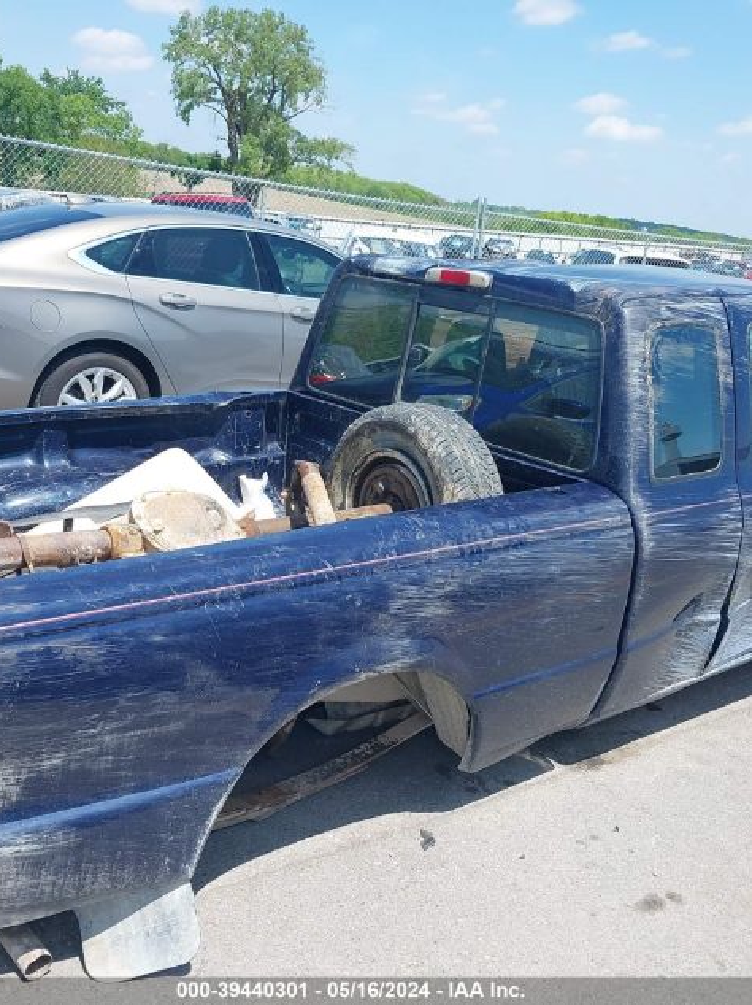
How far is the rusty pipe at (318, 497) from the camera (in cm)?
379.6
